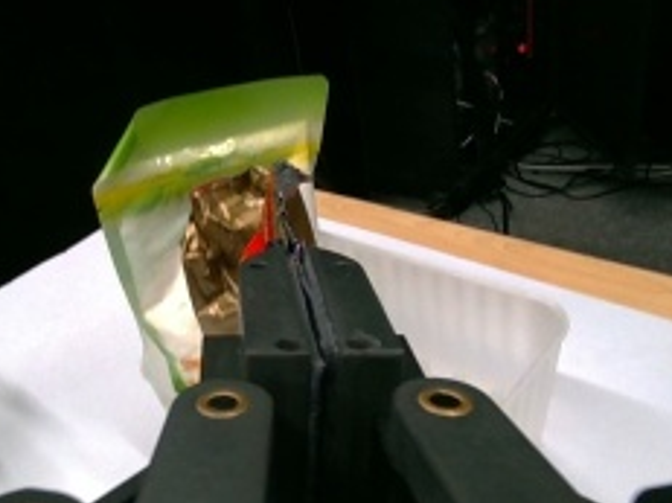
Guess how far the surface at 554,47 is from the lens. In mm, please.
2071 millimeters
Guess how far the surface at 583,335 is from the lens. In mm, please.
452 millimeters
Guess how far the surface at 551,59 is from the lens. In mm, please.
2097 millimeters
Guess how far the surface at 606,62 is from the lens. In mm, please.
1764 millimeters
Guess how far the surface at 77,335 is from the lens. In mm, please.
525 millimeters
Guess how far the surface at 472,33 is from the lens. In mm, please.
1870 millimeters
